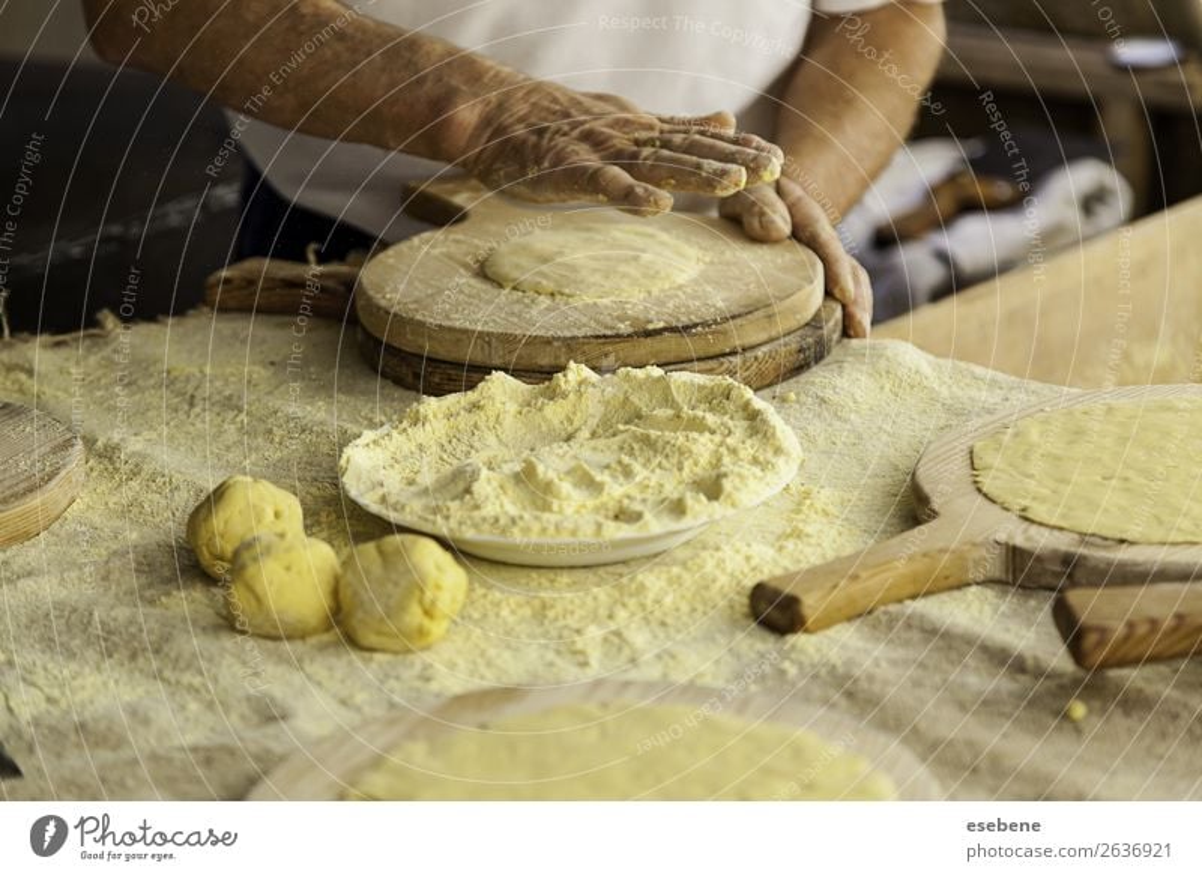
Input: Which is more close to camera, the flat dough disc at column 621, row 762 or the bowl of flour?
1. the flat dough disc
2. the bowl of flour
Output: 1
Input: How wide is the small dough ball at column 400, row 593, so I know how far to open the claw?
1. 2.1 inches
2. 3.9 inches
3. 0.6 inches
4. 1.2 inches
Output: 1
Input: How long is the bowl of flour please?
1. 13.1 inches
2. 35.1 inches
3. 21.5 inches
4. 8.0 inches
Output: 4
Input: What's the end-to-end length of the flat dough disc at column 621, row 762?
1. 11.2 inches
2. 7.9 inches
Output: 2
